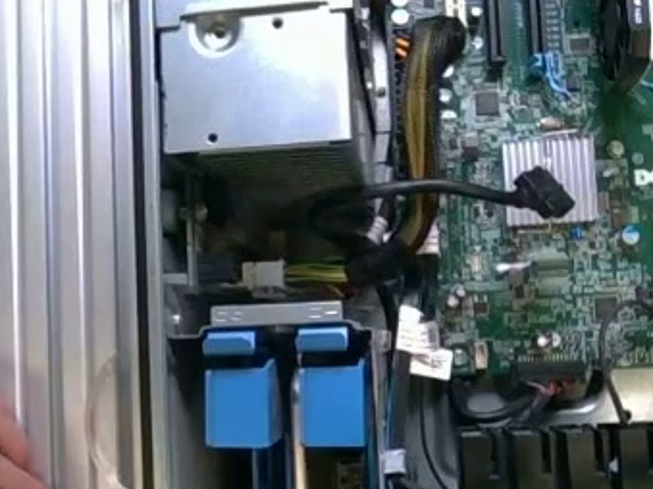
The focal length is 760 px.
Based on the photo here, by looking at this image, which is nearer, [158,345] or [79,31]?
[158,345]

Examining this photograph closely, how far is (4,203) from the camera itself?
44.1cm

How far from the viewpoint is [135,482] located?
410 mm

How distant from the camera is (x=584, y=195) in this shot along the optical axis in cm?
36.5

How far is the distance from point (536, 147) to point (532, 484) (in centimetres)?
16.6

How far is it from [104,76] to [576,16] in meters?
0.260

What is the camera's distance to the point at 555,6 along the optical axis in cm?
39.1

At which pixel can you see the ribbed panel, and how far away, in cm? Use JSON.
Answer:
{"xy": [72, 208], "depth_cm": 43.6}

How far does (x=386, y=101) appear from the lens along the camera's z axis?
1.340 feet

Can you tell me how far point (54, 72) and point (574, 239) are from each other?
306 mm

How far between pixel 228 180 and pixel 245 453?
0.112 meters

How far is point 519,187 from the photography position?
313 millimetres

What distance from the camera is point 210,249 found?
0.287 m

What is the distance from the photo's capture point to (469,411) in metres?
0.361

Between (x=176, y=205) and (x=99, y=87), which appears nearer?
(x=176, y=205)

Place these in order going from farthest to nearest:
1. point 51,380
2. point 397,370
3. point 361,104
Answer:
point 51,380 → point 397,370 → point 361,104

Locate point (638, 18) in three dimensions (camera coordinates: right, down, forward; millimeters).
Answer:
(128, -92, 316)

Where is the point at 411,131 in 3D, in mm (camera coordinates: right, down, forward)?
(34, -45, 310)
